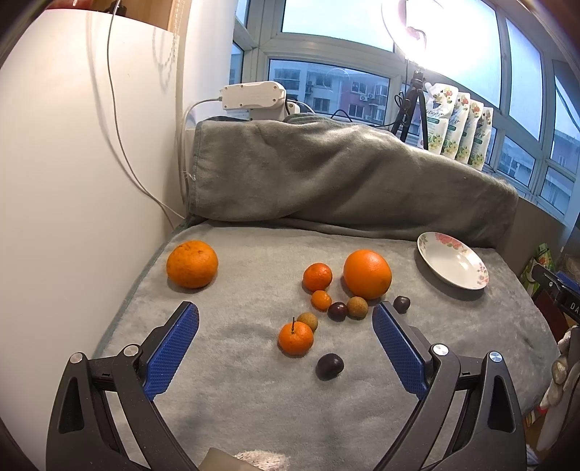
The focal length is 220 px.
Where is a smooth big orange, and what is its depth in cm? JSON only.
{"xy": [367, 274], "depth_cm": 27.7}
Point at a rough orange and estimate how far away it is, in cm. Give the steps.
Location: (317, 277)
Opposite edges: (302, 278), (332, 275)
Size in the image = sqrt((332 - 302)^2 + (278 - 275)^2) = 30 px
Real size: about 4.0 cm
Distance = focal length * real size / size in the image = 220 * 4.0 / 30 = 29.3 cm
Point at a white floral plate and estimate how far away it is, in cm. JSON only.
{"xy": [454, 262], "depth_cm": 37.2}
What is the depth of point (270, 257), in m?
0.356
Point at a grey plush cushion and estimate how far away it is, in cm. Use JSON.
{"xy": [234, 396], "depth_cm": 17.1}
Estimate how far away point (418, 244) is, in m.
0.371
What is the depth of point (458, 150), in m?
0.493
